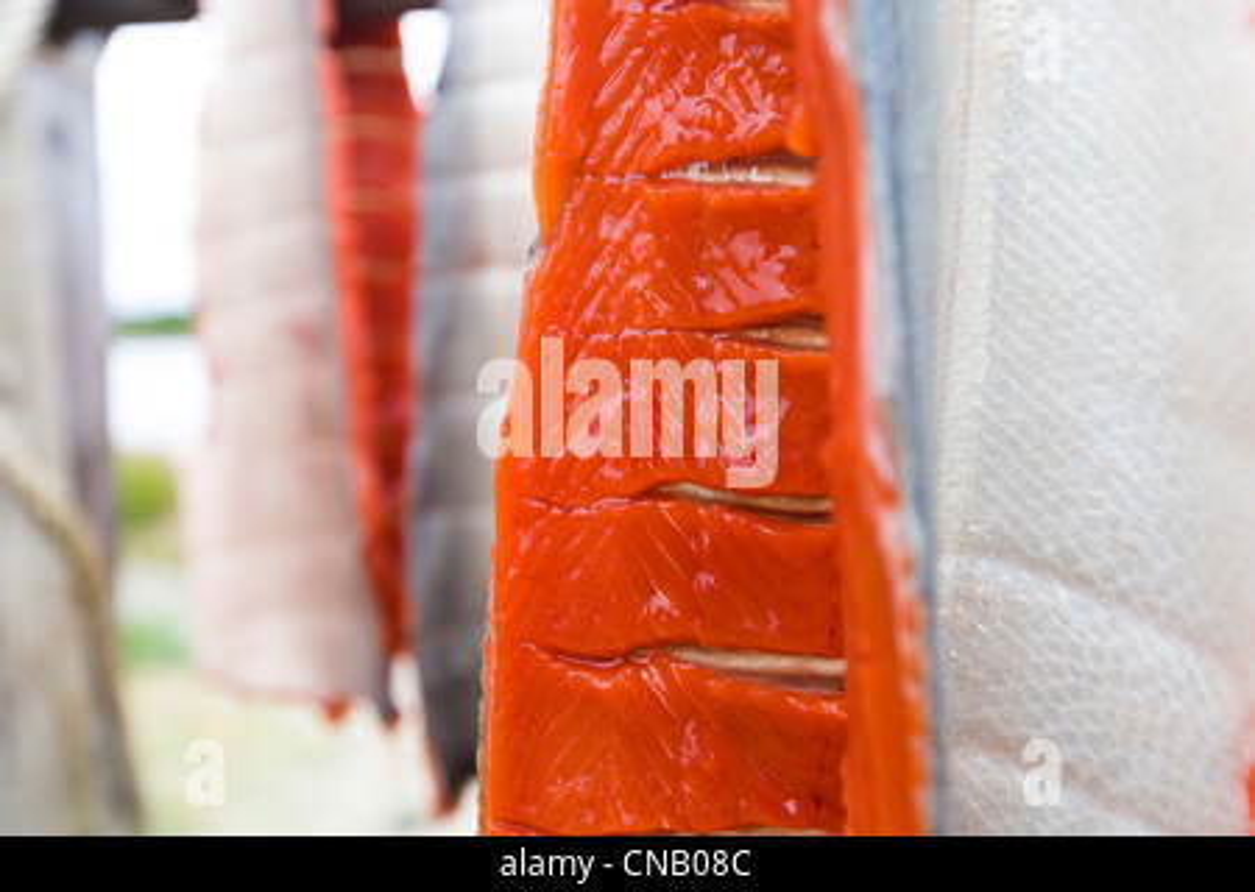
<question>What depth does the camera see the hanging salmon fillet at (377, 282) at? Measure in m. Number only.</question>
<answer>1.109</answer>
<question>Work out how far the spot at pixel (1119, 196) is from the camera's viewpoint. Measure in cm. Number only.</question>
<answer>59.4</answer>
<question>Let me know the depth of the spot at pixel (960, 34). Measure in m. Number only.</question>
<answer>0.585</answer>
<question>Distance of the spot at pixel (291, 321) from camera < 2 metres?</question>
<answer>Yes.</answer>
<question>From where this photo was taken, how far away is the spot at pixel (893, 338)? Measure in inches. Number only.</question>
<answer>20.3</answer>
